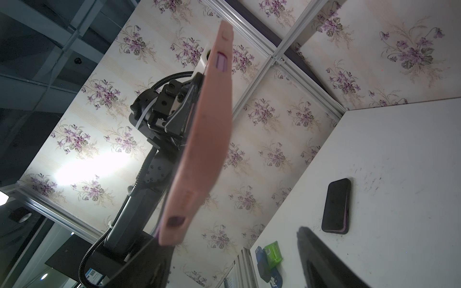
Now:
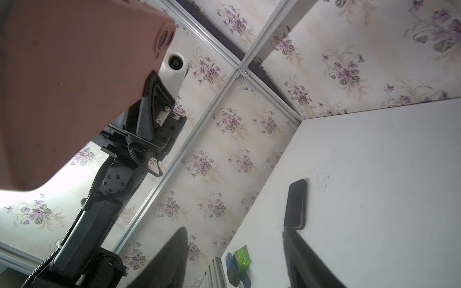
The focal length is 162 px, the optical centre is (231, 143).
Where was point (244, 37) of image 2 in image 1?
[281, 20]
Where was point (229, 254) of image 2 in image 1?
[259, 248]
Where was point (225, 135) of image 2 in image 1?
[256, 127]
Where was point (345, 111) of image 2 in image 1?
[405, 101]
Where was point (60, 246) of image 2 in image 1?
[111, 226]
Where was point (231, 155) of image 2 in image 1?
[262, 148]
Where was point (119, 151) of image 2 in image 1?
[162, 143]
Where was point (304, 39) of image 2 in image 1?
[358, 15]
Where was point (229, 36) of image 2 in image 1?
[264, 21]
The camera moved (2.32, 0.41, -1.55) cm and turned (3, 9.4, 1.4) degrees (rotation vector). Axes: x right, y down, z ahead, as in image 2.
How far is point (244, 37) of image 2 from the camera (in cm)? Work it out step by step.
Match in image 1: (281, 20)
Lens distortion: small, but non-square pixels can throw off triangulation
Depth by eye ≈ 66.3 cm
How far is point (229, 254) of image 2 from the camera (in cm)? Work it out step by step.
Match in image 1: (259, 248)
Lens distortion: small, but non-square pixels can throw off triangulation
Depth by eye ≈ 62.0 cm
